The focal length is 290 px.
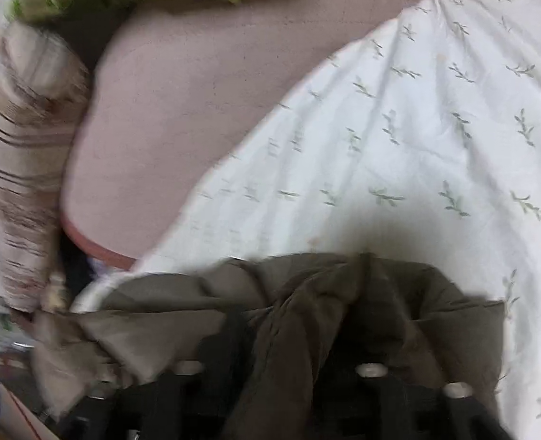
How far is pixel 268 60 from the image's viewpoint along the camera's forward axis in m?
0.283

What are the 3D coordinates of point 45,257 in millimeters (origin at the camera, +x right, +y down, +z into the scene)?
(-501, 76, 510)

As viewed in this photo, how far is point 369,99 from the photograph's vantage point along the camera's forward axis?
0.221 meters

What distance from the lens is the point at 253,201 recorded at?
11.60 inches

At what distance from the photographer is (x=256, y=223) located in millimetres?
283

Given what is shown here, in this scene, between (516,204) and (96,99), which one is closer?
(516,204)

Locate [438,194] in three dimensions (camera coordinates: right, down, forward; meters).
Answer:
(0.105, -0.017, 0.162)

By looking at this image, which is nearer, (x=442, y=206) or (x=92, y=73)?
(x=442, y=206)

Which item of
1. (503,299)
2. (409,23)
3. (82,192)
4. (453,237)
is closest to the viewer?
(503,299)

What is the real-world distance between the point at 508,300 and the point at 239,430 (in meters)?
0.149

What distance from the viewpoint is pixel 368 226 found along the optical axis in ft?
0.642

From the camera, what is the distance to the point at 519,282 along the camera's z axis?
4.44 inches

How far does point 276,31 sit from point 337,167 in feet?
0.537

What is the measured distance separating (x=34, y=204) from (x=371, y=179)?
20.46 inches

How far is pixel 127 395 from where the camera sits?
0.216 feet

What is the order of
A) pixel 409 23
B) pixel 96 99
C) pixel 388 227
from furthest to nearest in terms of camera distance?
pixel 96 99 > pixel 409 23 > pixel 388 227

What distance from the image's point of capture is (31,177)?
35.0cm

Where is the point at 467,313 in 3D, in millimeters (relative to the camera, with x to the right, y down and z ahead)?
(97, 44, 115)

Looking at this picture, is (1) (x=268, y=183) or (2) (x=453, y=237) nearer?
(2) (x=453, y=237)

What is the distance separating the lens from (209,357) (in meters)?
0.082

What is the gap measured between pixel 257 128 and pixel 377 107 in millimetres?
152

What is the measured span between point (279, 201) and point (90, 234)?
1.266 feet

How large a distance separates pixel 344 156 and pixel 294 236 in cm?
7.7
